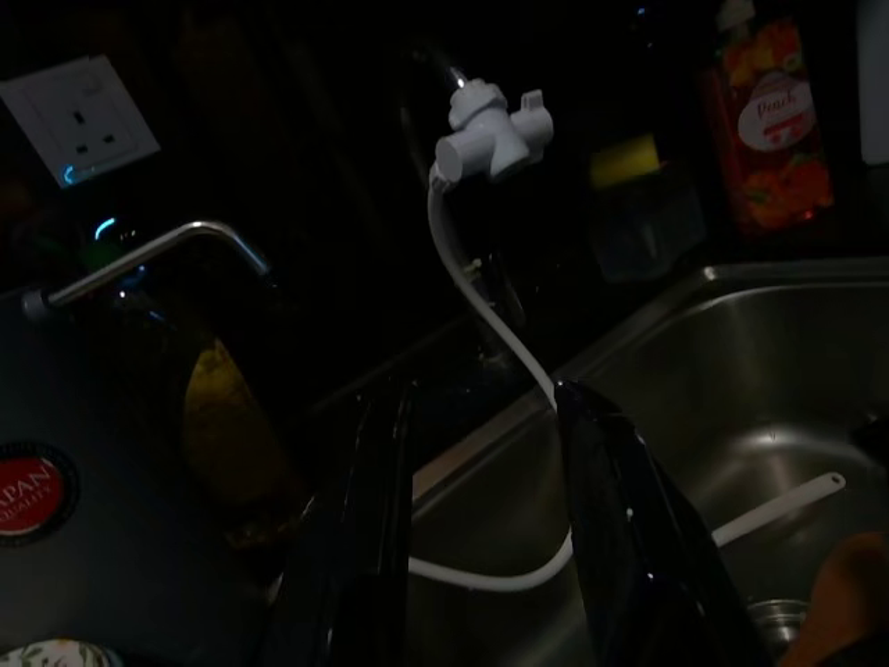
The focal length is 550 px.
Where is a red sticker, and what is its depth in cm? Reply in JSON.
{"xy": [32, 482], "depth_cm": 26.4}
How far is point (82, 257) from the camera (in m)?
0.39
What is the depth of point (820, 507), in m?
0.52
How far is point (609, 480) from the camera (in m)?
0.08
